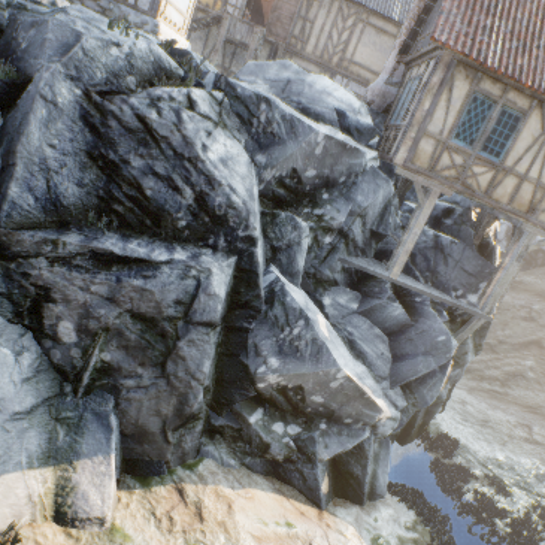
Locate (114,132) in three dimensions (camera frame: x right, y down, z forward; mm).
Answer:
(-2918, -2564, 9363)

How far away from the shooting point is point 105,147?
936cm

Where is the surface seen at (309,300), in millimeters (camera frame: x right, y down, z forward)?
(1033, 808, 12833)

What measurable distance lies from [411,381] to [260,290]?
665cm

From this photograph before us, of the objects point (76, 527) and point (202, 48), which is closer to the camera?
point (76, 527)

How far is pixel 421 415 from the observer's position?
18.6m

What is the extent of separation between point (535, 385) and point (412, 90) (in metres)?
20.7

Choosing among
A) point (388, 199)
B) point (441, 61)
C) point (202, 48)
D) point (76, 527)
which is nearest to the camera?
point (76, 527)

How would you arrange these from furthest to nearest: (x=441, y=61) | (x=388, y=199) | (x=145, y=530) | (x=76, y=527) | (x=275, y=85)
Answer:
(x=388, y=199) > (x=275, y=85) > (x=441, y=61) > (x=145, y=530) > (x=76, y=527)

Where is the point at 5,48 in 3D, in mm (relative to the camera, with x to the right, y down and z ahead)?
(-4769, -3966, 9285)

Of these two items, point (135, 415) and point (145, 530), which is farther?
point (135, 415)

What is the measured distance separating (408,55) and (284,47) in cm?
939

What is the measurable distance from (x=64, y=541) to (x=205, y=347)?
405 cm

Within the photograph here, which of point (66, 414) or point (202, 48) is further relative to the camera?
point (202, 48)

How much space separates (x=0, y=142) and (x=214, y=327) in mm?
4890

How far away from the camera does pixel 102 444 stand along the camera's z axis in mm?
8730

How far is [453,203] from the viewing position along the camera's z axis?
18933 mm

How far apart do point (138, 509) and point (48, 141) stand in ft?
22.6

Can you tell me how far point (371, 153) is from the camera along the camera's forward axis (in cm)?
1493

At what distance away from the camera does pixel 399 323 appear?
14831 mm

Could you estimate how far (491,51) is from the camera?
12.5 metres

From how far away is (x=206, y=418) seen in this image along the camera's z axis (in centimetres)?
1110

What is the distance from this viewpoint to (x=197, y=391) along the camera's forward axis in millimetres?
9641
